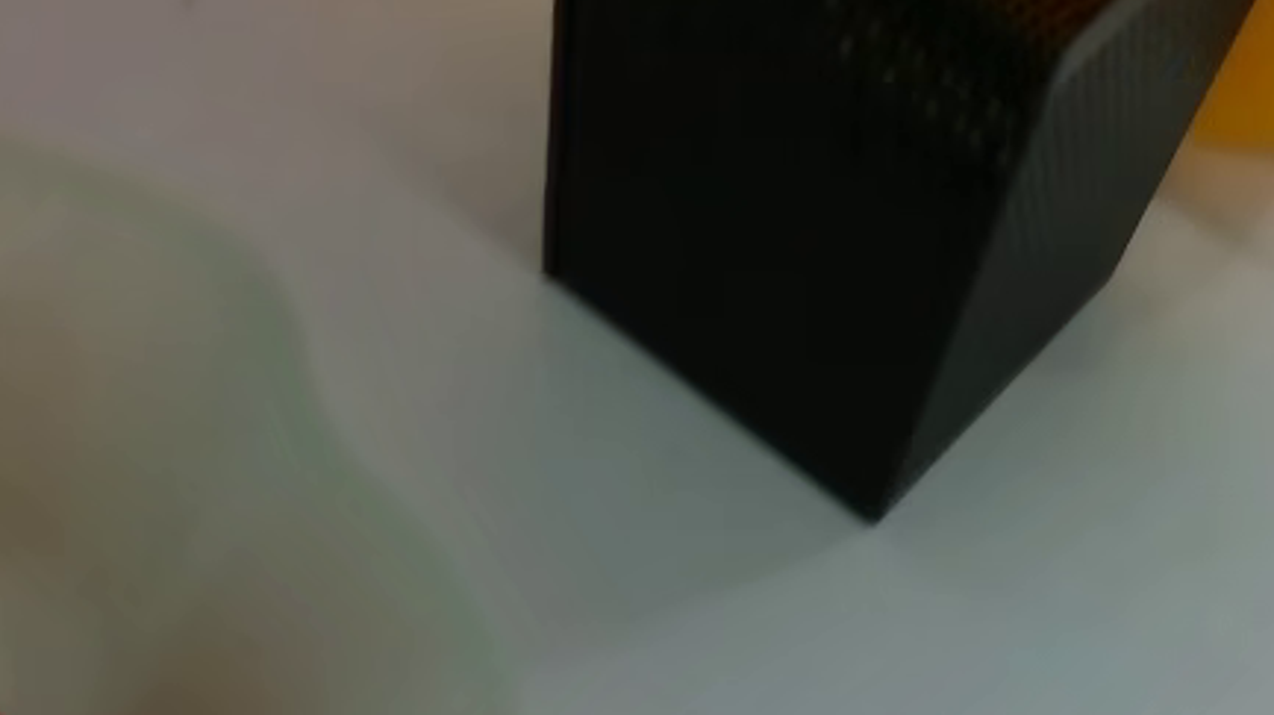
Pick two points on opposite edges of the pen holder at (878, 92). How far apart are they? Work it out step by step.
Real size ≈ 10.1 cm
Edges: (552, 89), (1193, 119)
Size in pixels = √((1193 − 552)² + (119 − 89)²) = 642 px
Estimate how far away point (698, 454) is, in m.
0.299
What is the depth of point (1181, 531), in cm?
30.5
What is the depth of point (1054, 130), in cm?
22.3
